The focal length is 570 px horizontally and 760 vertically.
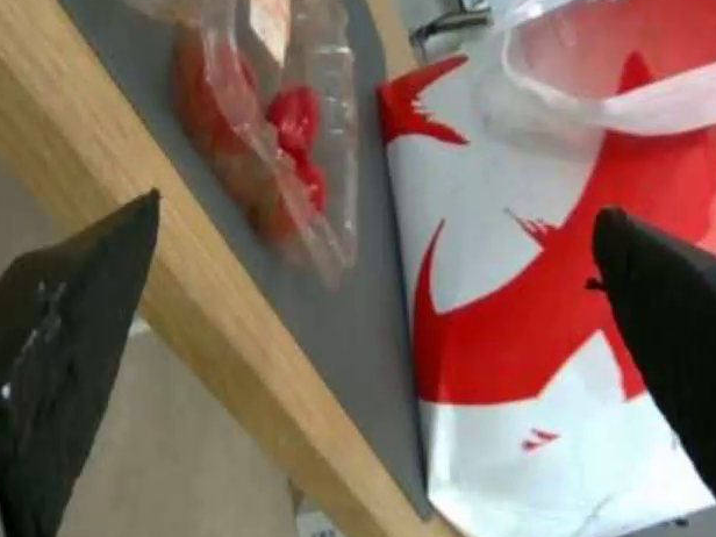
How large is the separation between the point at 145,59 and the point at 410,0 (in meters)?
3.35

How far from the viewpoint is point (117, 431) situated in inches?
45.35

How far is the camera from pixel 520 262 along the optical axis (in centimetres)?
35.3

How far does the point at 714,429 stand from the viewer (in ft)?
0.31

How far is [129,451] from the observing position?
117.5 cm

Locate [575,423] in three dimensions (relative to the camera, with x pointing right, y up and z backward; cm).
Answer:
(12.8, -6.8, -34.2)

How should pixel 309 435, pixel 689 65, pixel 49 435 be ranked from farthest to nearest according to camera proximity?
pixel 689 65 → pixel 309 435 → pixel 49 435

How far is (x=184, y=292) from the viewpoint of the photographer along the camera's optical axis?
0.588ft

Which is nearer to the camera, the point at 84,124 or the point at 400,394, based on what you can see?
the point at 84,124

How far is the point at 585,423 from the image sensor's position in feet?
1.12

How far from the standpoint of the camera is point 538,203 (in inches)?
13.96

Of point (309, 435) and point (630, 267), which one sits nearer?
point (630, 267)

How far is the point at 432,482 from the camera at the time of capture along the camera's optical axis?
1.193 ft

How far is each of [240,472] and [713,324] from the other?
1.56m

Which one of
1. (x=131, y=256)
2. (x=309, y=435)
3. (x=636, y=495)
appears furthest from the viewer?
(x=636, y=495)

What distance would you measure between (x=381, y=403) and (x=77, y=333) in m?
0.25

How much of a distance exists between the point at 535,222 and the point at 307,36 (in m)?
0.17

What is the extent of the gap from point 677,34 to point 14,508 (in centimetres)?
37.1

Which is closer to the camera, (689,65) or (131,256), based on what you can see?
(131,256)

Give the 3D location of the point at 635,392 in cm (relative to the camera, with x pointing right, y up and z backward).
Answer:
(15.9, -5.3, -33.3)

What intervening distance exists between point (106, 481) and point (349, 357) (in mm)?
982

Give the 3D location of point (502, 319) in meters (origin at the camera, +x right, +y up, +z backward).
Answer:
(0.088, -0.023, -0.352)

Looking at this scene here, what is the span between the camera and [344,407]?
0.907 ft
